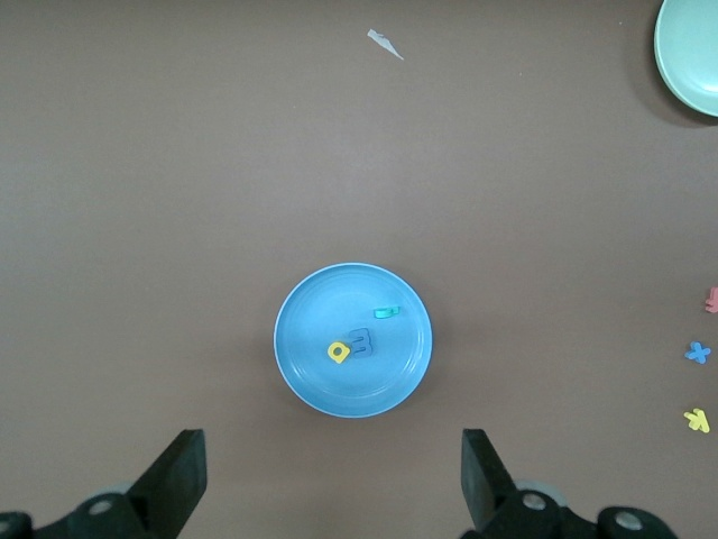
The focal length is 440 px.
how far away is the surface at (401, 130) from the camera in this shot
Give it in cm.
54.5 centimetres
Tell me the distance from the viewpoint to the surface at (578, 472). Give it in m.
0.587 metres
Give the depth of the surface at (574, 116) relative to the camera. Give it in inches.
21.5 inches
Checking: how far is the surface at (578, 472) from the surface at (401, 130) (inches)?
20.2 inches
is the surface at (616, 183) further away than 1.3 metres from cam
no
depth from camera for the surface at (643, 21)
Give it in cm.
53.7 centimetres
